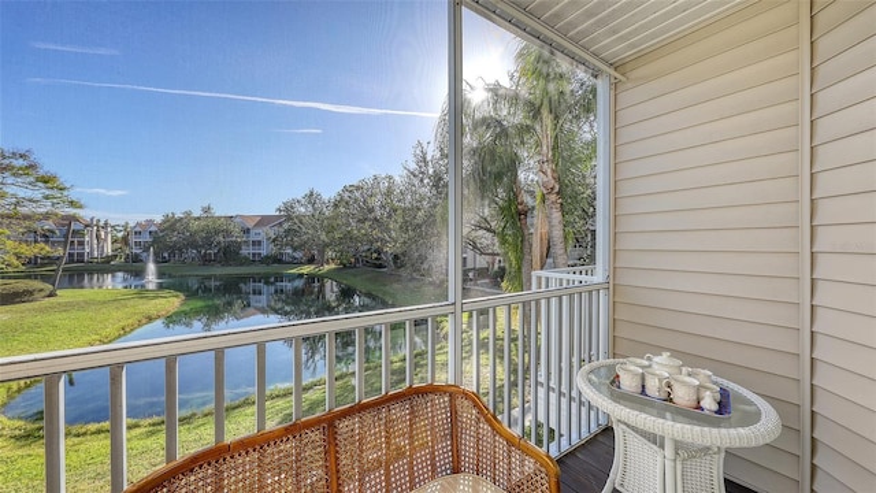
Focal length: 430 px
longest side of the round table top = 0.60m
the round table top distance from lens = 1.23m
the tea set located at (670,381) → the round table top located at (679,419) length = 0.12m
